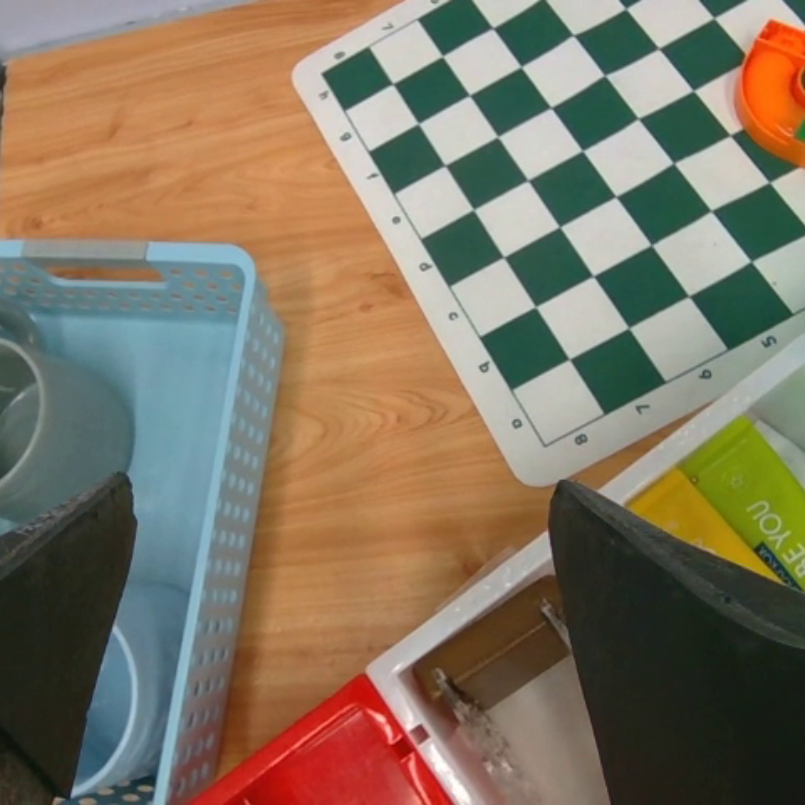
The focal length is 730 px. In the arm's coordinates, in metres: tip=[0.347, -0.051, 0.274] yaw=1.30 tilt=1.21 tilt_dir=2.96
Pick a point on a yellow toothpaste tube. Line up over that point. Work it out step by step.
Yellow toothpaste tube: at (673, 507)
Spot straight below the gripper: (458, 585)
Gap right in the picture ≈ 0.110 m
Gap up in the picture ≈ 0.037 m
Picture right, in the arm's axes = (cos(yaw), sin(yaw)) = (cos(1.30), sin(1.30)) = (0.267, 0.964)
Picture up, in the arm's axes = (-sin(yaw), cos(yaw)) = (-0.964, 0.267)
Move = gap right · picture right + gap up · picture up = 0.110 · (0.267, 0.964) + 0.037 · (-0.964, 0.267) = (-0.006, 0.116) m
New position = tip + move = (0.347, -0.051) + (-0.006, 0.116) = (0.341, 0.065) m
Length of the move = √((-0.006)² + 0.116²) = 0.116 m
Lined up before the move (within 0.02 m)? 0.116 ≥ 0.02, so no
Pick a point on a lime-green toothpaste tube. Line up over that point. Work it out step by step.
Lime-green toothpaste tube: at (733, 468)
Spot straight below the gripper: (458, 585)
Gap right in the picture ≈ 0.138 m
Gap up in the picture ≈ 0.053 m
Picture right, in the arm's axes = (cos(yaw), sin(yaw)) = (cos(1.30), sin(1.30)) = (0.267, 0.964)
Picture up, in the arm's axes = (-sin(yaw), cos(yaw)) = (-0.964, 0.267)
Move = gap right · picture right + gap up · picture up = 0.138 · (0.267, 0.964) + 0.053 · (-0.964, 0.267) = (-0.014, 0.147) m
New position = tip + move = (0.347, -0.051) + (-0.014, 0.147) = (0.333, 0.096) m
Length of the move = √((-0.014)² + 0.147²) = 0.148 m
Lined up before the move (within 0.02 m)? 0.148 ≥ 0.02, so no
